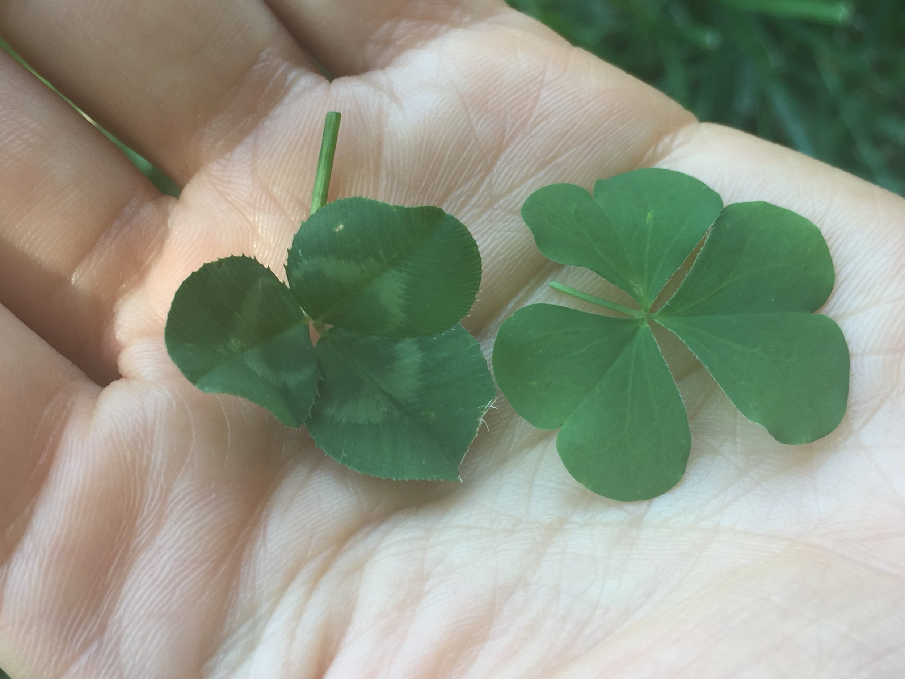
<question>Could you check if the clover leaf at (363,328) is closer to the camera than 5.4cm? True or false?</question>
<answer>False.</answer>
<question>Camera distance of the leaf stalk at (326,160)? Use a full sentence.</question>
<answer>Along the camera's viewing axis, the leaf stalk at (326,160) is 10.6cm out.</answer>
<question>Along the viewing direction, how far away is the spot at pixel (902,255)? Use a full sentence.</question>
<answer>The depth at the spot at pixel (902,255) is 10.3cm.</answer>
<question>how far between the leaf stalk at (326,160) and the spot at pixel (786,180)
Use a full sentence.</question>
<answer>Measured in 3D, the distance from the leaf stalk at (326,160) to the spot at pixel (786,180) is 4.9cm.</answer>
